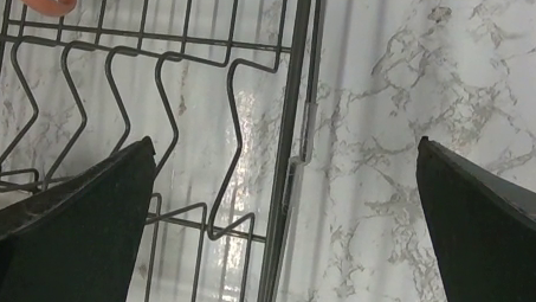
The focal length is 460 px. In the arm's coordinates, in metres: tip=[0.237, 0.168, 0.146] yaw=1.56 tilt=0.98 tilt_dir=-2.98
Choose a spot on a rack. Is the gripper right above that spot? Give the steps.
Rack: pixel (188, 47)
Going straight down, the gripper lands at: (341, 142)
Error right in the image ≈ -0.098 m
Error up in the image ≈ 0.062 m
Image right, in the arm's axes = (cos(yaw), sin(yaw)) = (cos(1.56), sin(1.56)) = (0.011, 1.000)
Image up, in the arm's axes = (-sin(yaw), cos(yaw)) = (-1.000, 0.011)
Move = error right * image right + error up * image up = -0.098 * (0.011, 1.000) + 0.062 * (-1.000, 0.011) = (-0.063, -0.097) m
New position = tip + move = (0.237, 0.168) + (-0.063, -0.097) = (0.174, 0.071) m
Length of the move = sqrt((-0.063)^2 + (-0.097)^2) = 0.116 m
Lined up (within 0.02 m)? 0.116 >= 0.02, so no
